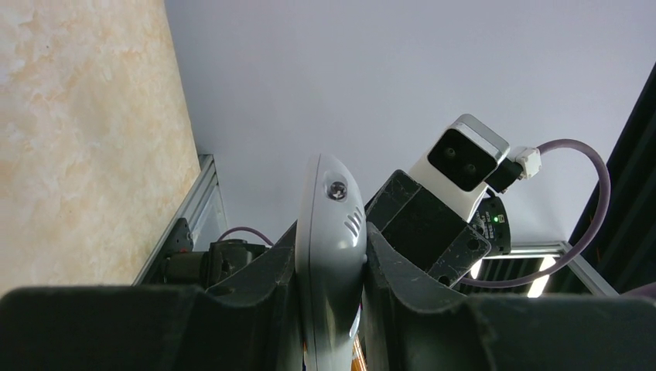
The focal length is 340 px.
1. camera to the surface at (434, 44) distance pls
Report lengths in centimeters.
The depth is 64.7 centimeters.
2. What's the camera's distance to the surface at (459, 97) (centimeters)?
It's roughly 70.4 centimeters from the lens.
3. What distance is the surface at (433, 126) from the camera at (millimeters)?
The camera is 737 millimeters from the surface at (433, 126).
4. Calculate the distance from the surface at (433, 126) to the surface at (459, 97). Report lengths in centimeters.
roughly 7.9 centimeters
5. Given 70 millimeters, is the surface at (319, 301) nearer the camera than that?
no
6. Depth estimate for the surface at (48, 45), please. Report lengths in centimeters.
30.0 centimeters, roughly.
